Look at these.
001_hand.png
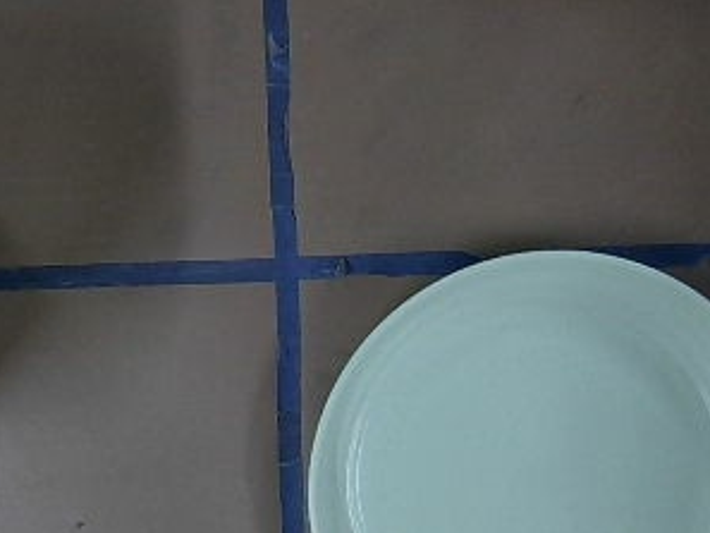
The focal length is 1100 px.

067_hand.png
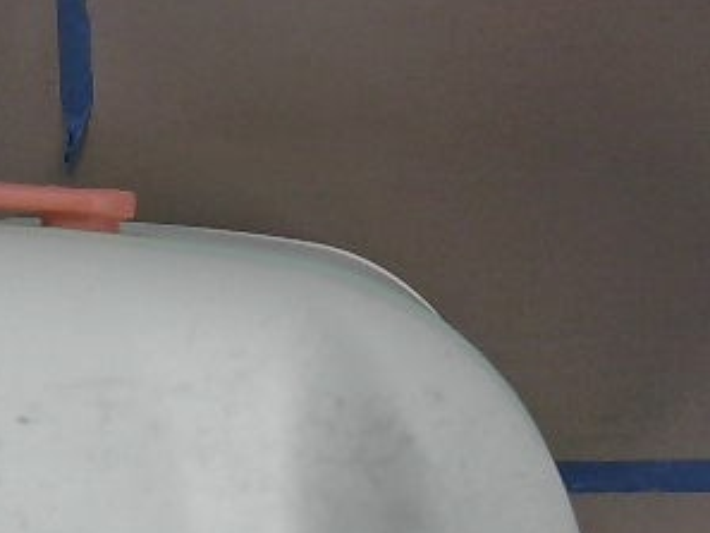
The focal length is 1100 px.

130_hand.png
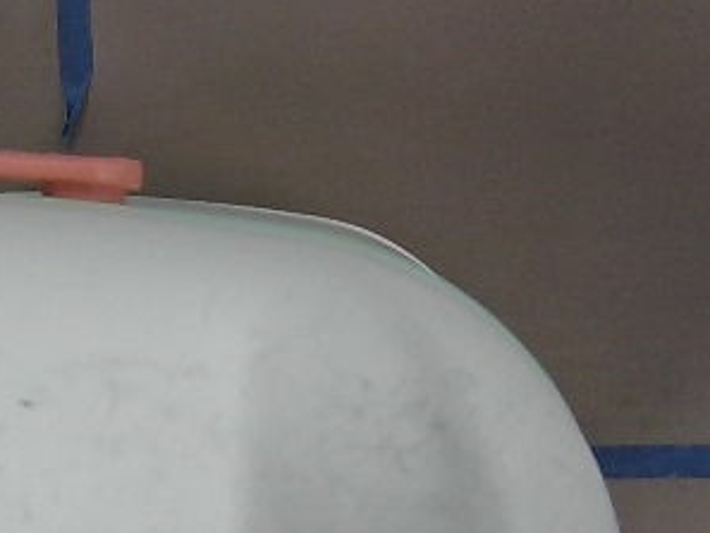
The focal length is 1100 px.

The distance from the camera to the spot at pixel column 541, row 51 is three hundred twenty-three millimetres.
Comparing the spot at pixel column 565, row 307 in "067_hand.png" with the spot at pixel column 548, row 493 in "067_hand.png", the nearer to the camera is the spot at pixel column 548, row 493 in "067_hand.png".
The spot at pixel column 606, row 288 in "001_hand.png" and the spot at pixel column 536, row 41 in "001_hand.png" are one hundred seven millimetres apart.
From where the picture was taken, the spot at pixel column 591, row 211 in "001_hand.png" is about four hundred eighty-two millimetres away.
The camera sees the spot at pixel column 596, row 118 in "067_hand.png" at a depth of three hundred thirty-seven millimetres.
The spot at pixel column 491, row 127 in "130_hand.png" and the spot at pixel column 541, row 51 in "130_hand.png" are twenty-five millimetres apart.
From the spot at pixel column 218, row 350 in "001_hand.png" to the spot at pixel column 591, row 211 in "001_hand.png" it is one hundred seventy millimetres.
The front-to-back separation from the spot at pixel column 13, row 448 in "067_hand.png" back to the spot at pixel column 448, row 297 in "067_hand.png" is one hundred eighty-three millimetres.
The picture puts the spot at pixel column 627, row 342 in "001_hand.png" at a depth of four hundred seventy-six millimetres.
